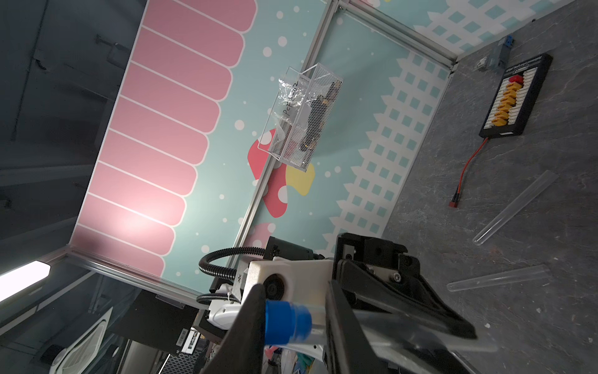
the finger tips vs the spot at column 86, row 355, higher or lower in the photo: Higher.
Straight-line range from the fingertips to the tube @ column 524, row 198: 0.44 metres.
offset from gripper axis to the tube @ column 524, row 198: 0.36 metres right and 0.08 metres down.
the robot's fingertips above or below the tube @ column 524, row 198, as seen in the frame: Below.
